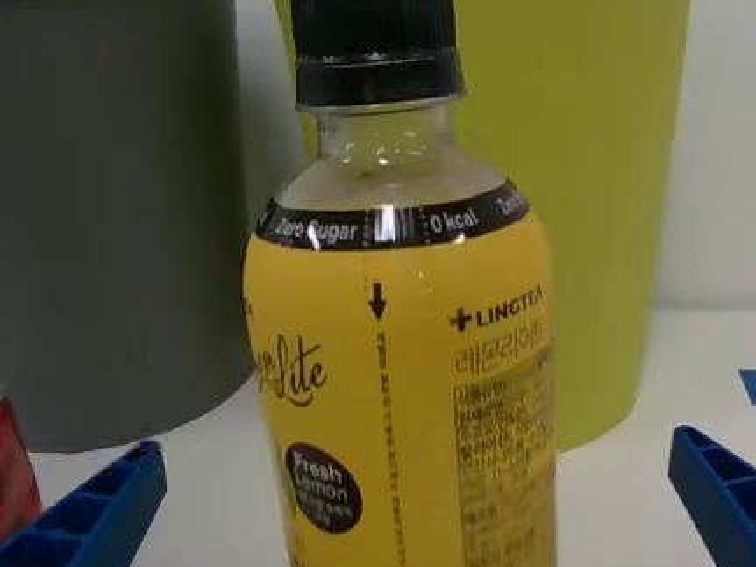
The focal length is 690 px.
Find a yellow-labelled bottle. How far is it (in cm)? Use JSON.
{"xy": [402, 336], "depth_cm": 11.4}
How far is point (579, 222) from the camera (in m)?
0.289
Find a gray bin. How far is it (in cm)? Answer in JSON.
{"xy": [123, 215], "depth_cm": 32.8}
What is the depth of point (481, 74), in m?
0.257
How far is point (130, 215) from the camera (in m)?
0.330
